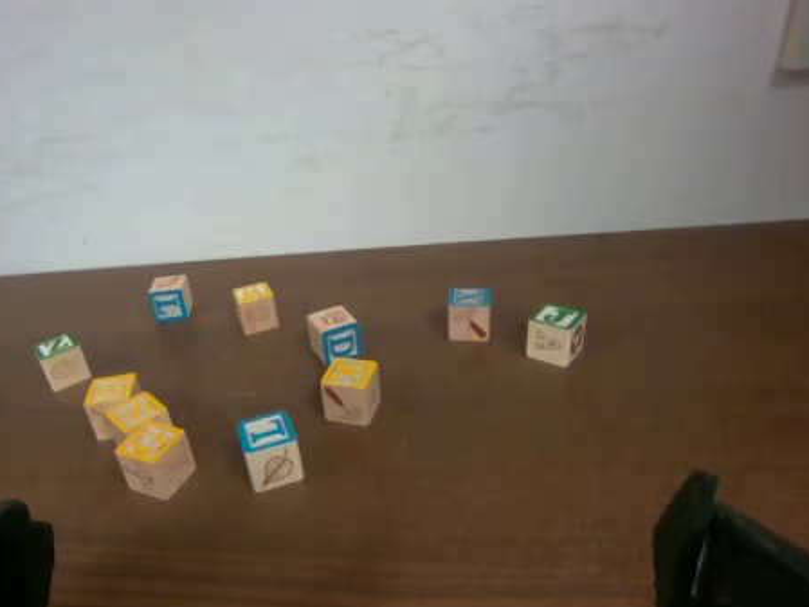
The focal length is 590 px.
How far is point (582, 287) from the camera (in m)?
0.51
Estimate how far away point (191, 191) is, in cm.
62.4
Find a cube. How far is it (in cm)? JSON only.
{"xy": [154, 452], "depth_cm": 33.5}
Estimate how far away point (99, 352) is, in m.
0.50
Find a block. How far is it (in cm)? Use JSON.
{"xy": [269, 443], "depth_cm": 32.9}
